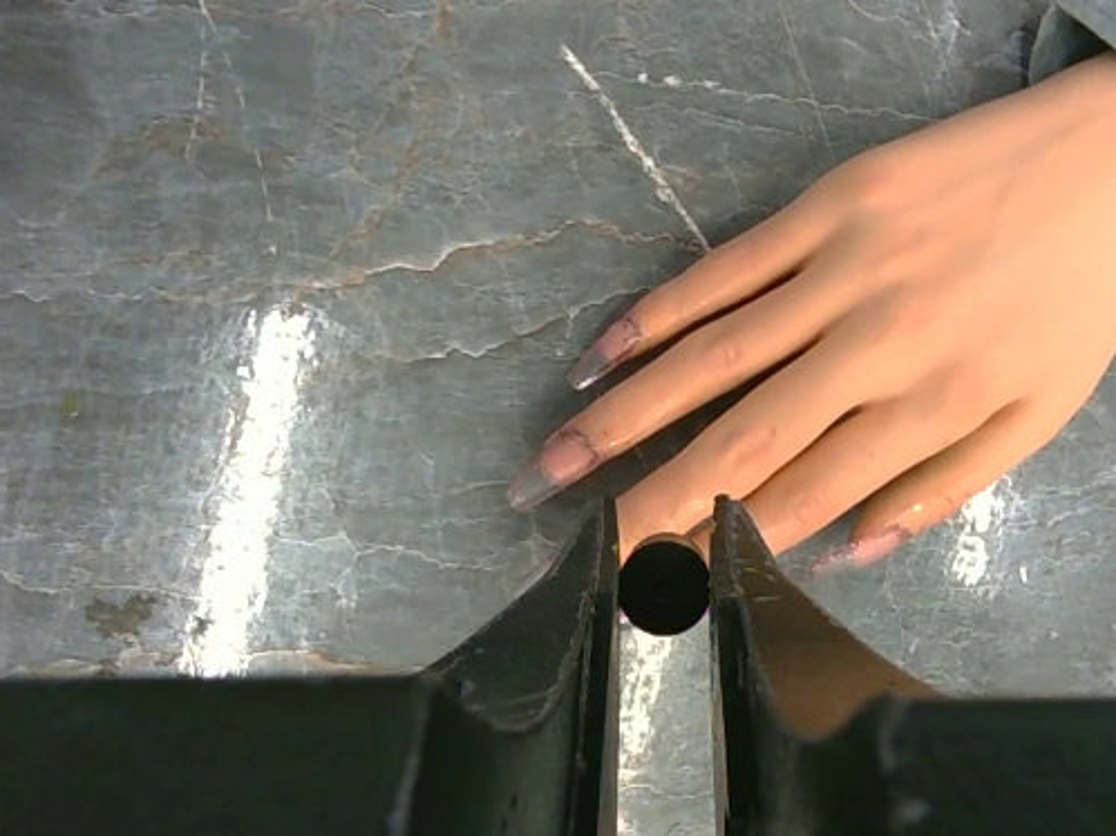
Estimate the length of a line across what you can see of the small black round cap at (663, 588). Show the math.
True size ≈ 1.7 cm
Opposite edges: (663, 539), (663, 635)
Size in pixels = 635 − 539 = 96 px
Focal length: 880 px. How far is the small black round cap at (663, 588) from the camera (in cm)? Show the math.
Distance from the camera = focal length × true size ÷ size in pixels = 880 × 1.7 ÷ 96 = 15.6 cm
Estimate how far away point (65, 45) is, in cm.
17.8
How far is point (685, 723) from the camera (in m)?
0.224
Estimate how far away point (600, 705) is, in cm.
8.7
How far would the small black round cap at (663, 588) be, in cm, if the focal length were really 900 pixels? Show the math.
Distance from the camera = focal length × true size ÷ size in pixels = 900 × 1.7 ÷ 96 = 15.9 cm
